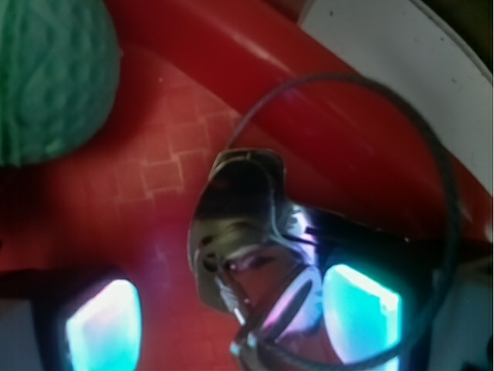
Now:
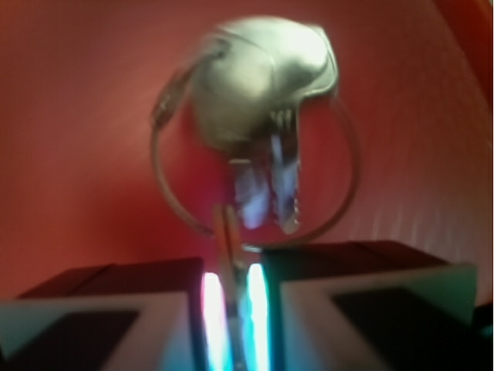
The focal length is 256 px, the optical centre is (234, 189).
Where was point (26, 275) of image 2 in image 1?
out of view
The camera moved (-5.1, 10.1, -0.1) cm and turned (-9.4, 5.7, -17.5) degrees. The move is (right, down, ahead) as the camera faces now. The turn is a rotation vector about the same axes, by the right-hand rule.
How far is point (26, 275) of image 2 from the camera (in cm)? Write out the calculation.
Match in image 1: out of view, so can't triangulate
Estimated depth ≈ 9.2 cm
